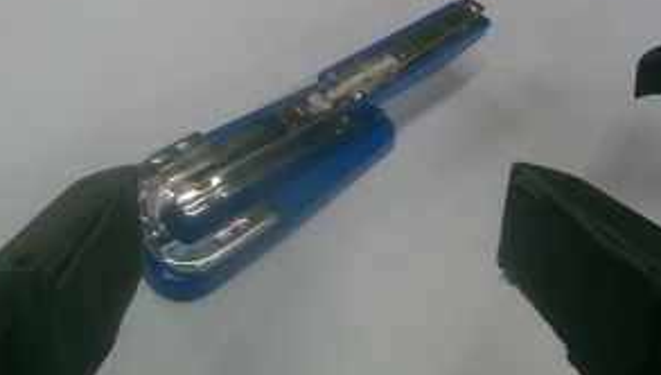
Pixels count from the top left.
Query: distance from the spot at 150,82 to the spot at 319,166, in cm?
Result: About 9.8 cm.
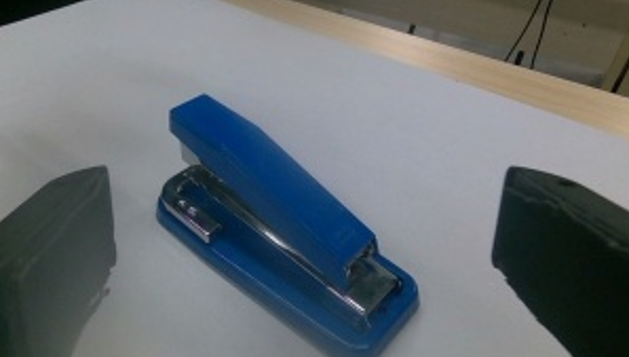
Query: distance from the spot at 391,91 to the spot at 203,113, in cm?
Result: About 17.8 cm.
